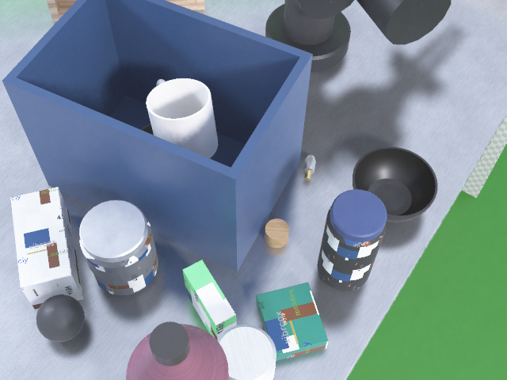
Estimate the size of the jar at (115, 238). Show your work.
Physical size: about 12.5 cm
Edge pixels: (101, 203), (138, 291)
Size in the image = sqrt((138 - 101)^2 + (291 - 203)^2) = 95 px
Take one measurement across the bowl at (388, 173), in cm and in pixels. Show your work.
Physical size: about 11.2 cm
Edge pixels: (367, 153), (426, 209)
Size in the image = sqrt((426 - 367)^2 + (209 - 153)^2) = 81 px
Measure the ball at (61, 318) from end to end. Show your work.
Physical size: about 5.5 cm
Edge pixels: (36, 318), (84, 318)
Size in the image = 84 - 36 = 48 px
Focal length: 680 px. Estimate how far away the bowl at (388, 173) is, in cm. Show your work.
Depth = focal length * physical size / size in the image = 680 * 11.2 / 81 = 94.0 cm
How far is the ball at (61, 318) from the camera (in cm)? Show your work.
Depth = focal length * physical size / size in the image = 680 * 5.5 / 48 = 77.9 cm
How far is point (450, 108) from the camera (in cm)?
104.5
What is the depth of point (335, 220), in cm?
76.5
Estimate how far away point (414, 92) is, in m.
1.06
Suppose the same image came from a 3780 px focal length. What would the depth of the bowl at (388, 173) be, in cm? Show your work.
Depth = focal length * physical size / size in the image = 3780 * 11.2 / 81 = 522.7 cm
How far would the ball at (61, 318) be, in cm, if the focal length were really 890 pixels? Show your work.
Depth = focal length * physical size / size in the image = 890 * 5.5 / 48 = 102.0 cm
